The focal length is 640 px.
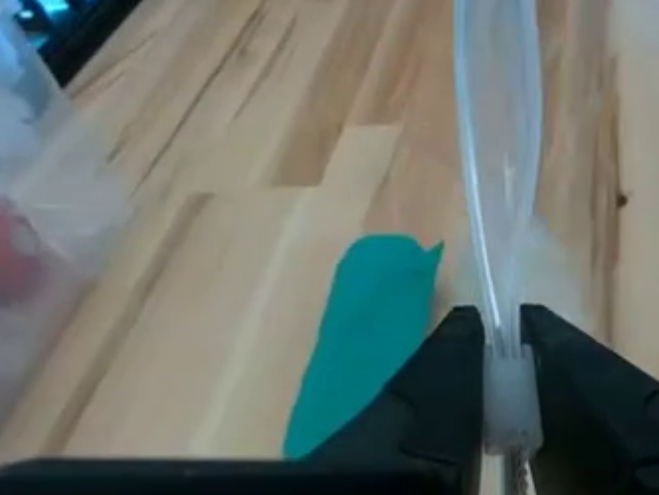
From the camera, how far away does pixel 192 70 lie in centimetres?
53.5

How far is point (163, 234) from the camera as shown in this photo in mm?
404

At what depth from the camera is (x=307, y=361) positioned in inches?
12.04

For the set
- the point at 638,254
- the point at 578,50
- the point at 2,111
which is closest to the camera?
the point at 638,254

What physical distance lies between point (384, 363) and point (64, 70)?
443mm

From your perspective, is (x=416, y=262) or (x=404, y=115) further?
(x=404, y=115)

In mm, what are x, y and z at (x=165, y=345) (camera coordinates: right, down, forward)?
(-82, 50, 343)

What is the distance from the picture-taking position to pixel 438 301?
0.303 metres

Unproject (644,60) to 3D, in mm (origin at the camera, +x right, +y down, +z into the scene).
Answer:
(197, -117, 373)

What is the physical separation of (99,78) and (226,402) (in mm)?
370

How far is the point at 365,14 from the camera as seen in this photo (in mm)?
514

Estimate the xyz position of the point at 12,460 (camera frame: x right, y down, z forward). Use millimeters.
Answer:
(-146, 99, 325)

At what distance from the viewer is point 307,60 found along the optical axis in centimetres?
49.2

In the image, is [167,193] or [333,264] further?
[167,193]

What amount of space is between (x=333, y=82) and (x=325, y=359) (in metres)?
0.240

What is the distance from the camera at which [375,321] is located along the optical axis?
29.2cm

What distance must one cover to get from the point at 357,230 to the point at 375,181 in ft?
0.127

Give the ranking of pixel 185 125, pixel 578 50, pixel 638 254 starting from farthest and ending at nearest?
1. pixel 185 125
2. pixel 578 50
3. pixel 638 254

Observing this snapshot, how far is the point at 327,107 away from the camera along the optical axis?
441mm

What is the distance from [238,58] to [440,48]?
17.0 centimetres

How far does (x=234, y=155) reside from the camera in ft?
1.429

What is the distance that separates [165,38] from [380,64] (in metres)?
0.230
